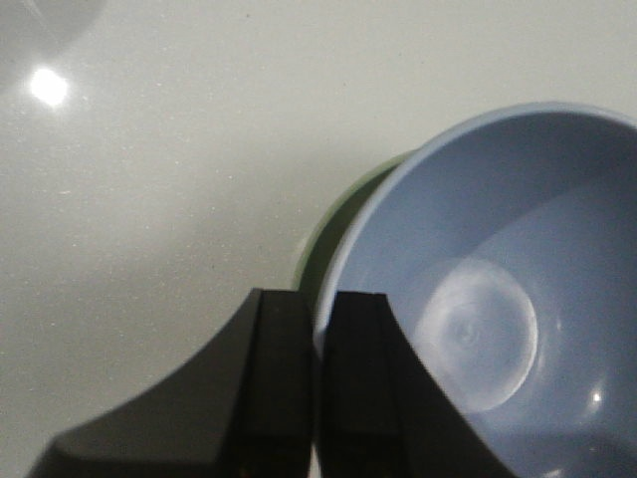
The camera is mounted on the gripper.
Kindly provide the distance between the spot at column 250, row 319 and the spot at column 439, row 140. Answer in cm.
A straight line from the spot at column 250, row 319 to the spot at column 439, row 140 would be 7.3 cm long.
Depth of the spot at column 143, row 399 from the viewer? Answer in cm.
The camera is separated from the spot at column 143, row 399 by 7.4 cm.
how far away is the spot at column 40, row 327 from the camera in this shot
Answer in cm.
The image puts the spot at column 40, row 327 at a depth of 21.4 cm.
